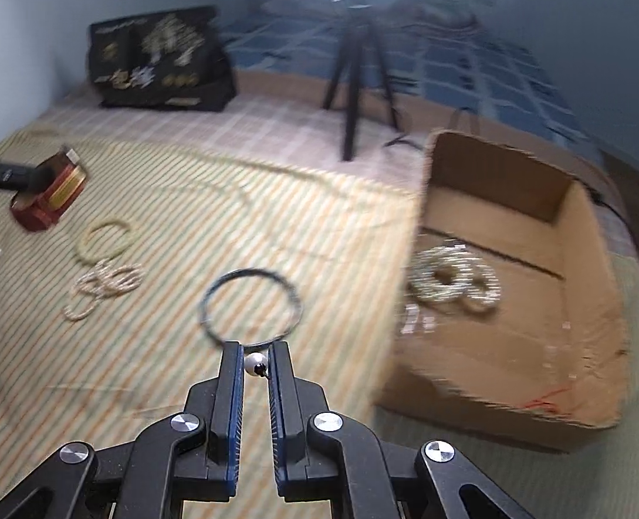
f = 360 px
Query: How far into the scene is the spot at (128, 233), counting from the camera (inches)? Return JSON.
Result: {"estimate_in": 11.6}
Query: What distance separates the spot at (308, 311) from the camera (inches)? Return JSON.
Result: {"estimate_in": 10.1}
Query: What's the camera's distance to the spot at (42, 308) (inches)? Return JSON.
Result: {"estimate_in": 9.2}
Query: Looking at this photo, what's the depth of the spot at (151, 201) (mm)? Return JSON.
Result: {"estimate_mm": 324}
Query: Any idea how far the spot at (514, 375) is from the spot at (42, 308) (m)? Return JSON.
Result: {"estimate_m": 0.372}
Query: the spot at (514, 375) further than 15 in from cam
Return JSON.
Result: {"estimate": false}
